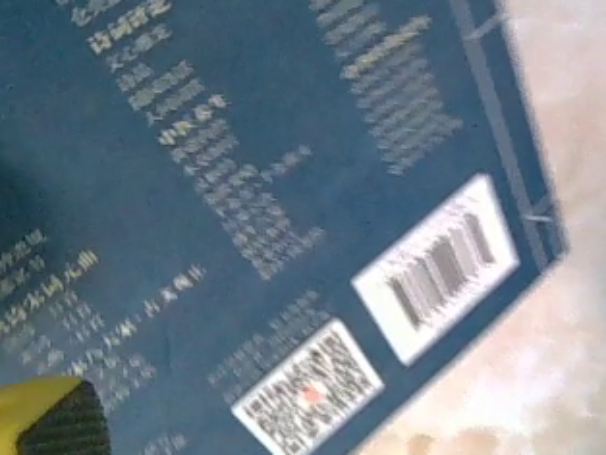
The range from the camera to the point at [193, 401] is 5 inches.
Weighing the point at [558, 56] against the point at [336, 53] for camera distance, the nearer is the point at [336, 53].
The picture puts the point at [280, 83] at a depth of 4 inches.
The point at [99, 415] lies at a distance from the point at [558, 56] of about 4 inches.
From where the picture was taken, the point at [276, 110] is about 4 inches away.
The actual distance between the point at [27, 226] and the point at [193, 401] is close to 2 inches.
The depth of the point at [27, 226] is 4 inches.
